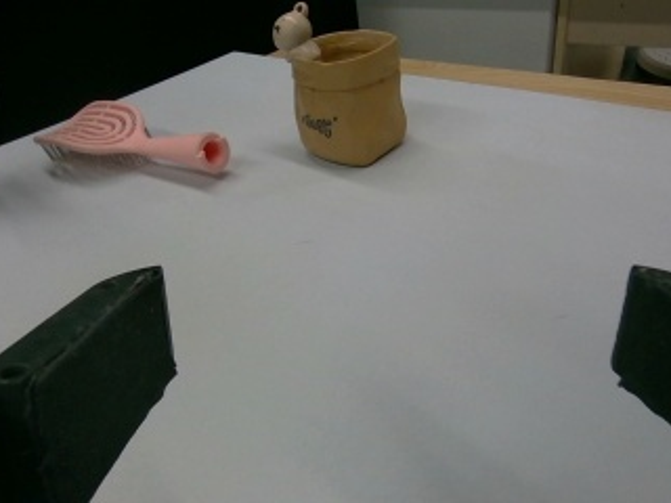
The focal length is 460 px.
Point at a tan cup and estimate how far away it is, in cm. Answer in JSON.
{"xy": [349, 99], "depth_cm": 30.2}
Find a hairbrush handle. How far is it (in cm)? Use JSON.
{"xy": [193, 151], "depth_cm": 34.3}
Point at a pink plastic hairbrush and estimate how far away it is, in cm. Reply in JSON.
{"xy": [103, 130], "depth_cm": 40.8}
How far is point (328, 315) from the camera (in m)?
0.225
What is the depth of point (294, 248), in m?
0.272
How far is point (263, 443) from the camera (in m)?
0.177
